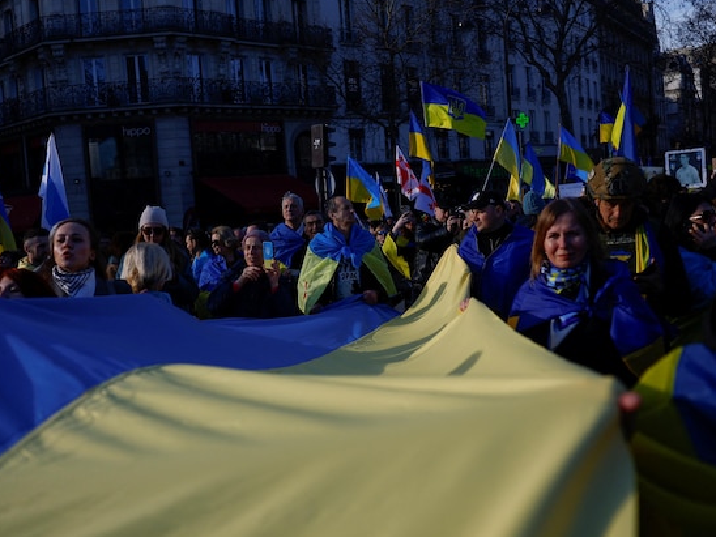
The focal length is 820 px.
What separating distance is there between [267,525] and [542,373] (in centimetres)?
73

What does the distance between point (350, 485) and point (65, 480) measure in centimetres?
84

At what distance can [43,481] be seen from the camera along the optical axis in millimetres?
2127

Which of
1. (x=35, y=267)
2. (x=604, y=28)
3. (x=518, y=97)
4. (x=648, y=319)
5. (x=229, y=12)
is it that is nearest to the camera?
(x=648, y=319)

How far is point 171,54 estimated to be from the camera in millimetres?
33488

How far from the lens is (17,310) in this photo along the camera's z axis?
11.4 ft

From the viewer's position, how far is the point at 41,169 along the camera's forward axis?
3440 centimetres

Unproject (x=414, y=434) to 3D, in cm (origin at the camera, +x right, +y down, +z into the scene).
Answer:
(11, 33, 163)

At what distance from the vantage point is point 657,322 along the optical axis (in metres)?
3.82

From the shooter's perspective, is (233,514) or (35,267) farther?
(35,267)

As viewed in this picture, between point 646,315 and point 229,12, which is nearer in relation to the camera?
point 646,315

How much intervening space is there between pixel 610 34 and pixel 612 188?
33943 millimetres

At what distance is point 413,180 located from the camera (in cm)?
1588

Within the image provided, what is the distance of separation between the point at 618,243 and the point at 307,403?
3101 mm

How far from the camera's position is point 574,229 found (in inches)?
156

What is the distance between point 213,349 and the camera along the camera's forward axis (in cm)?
374

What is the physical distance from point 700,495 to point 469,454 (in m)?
0.50

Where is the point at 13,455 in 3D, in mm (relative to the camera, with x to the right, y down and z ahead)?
(-971, 527, 2373)

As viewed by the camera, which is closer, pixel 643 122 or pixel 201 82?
pixel 643 122

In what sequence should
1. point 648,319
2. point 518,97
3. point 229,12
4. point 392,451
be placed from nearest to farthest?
point 392,451 → point 648,319 → point 229,12 → point 518,97

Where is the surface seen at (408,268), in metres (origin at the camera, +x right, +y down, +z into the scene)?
(0.62, 0.00, 10.06)

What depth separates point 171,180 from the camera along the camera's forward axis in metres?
33.2

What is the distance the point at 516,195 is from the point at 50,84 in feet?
81.1
